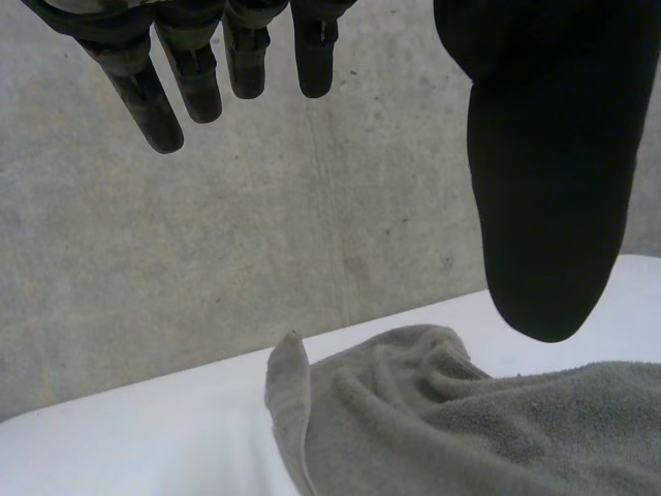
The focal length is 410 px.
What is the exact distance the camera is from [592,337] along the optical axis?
0.551 m

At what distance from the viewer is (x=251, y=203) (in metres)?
0.644

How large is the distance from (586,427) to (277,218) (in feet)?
1.588

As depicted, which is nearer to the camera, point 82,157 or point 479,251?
point 82,157

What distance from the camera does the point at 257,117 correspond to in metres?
0.627

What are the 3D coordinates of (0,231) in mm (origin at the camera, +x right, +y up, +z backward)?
(-455, 27, -552)

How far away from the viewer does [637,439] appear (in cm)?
33.1

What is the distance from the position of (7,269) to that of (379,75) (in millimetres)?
630

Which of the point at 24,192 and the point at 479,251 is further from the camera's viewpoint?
the point at 479,251

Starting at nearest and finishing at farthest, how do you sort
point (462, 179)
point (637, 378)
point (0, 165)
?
1. point (637, 378)
2. point (0, 165)
3. point (462, 179)

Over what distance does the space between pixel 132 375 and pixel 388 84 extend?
2.061ft

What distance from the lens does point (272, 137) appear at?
638mm

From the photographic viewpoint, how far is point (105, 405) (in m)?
0.574

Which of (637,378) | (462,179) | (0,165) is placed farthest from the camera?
(462,179)

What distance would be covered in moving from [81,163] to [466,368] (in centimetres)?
57.5

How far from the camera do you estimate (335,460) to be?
38.4cm

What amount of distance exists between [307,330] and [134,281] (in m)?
0.286

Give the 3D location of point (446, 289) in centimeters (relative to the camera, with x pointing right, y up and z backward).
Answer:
(22.0, -7.3, -77.3)

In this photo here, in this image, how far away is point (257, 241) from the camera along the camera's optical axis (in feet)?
2.151

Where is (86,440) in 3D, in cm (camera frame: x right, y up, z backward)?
(-30.1, -23.3, -49.3)

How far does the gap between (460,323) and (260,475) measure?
405 mm

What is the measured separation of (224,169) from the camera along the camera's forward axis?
625 millimetres

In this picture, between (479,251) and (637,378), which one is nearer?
(637,378)
